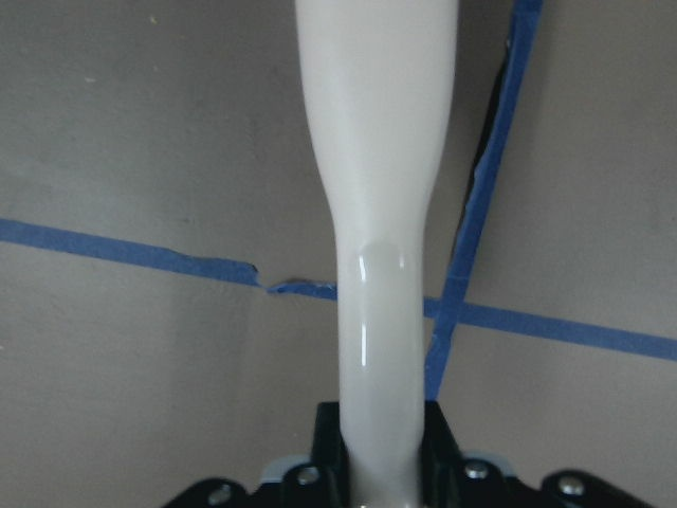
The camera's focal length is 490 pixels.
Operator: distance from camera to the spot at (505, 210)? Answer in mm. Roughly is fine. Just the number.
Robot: 196
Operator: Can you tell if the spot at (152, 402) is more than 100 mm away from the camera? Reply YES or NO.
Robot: YES
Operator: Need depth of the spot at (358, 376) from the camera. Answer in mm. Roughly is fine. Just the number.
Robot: 129
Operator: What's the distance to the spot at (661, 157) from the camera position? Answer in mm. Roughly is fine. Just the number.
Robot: 188
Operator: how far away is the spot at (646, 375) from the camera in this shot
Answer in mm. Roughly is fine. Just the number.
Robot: 219
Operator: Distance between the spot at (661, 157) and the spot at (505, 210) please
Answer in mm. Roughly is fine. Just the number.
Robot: 62
